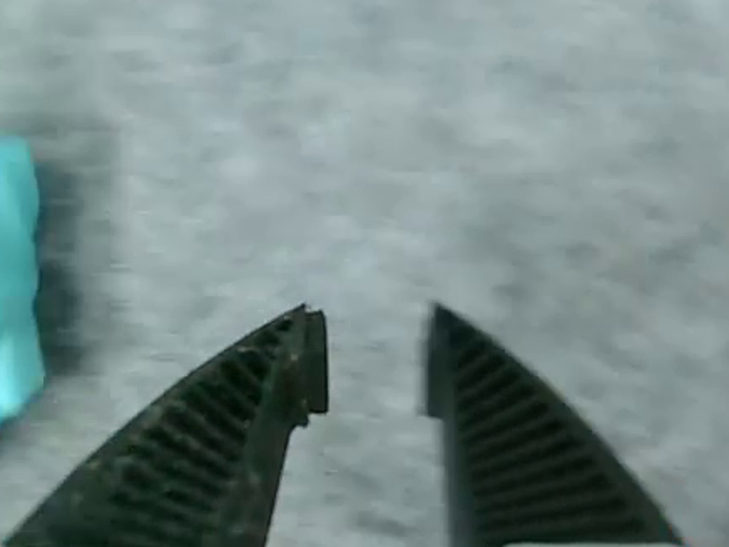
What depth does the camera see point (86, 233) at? 158 millimetres.
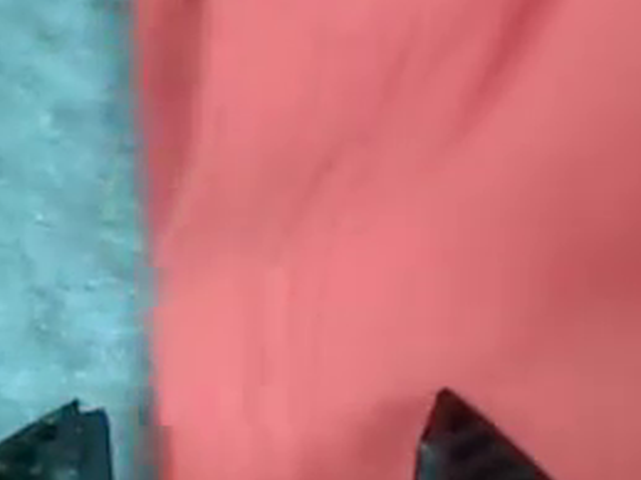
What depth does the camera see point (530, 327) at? 125 millimetres.
